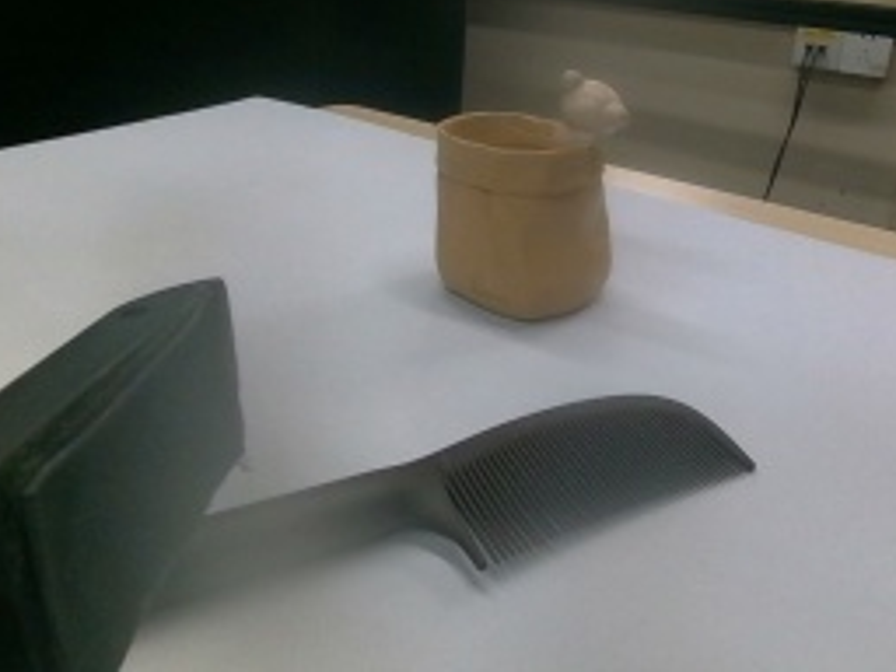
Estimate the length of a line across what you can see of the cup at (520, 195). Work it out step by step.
Real size ≈ 7.5 cm
Endpoints: (439, 188), (606, 204)
Size in pixels = √((606 - 439)² + (204 - 188)²) = 168 px
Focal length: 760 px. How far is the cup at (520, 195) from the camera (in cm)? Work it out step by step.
Distance from the camera = focal length · real size / size in pixels = 760 · 7.5 / 168 = 33.9 cm
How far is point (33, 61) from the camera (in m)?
1.122
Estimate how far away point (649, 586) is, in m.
0.209
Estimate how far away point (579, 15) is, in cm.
170.6
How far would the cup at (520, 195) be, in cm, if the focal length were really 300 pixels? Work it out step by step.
Distance from the camera = focal length · real size / size in pixels = 300 · 7.5 / 168 = 13.4 cm
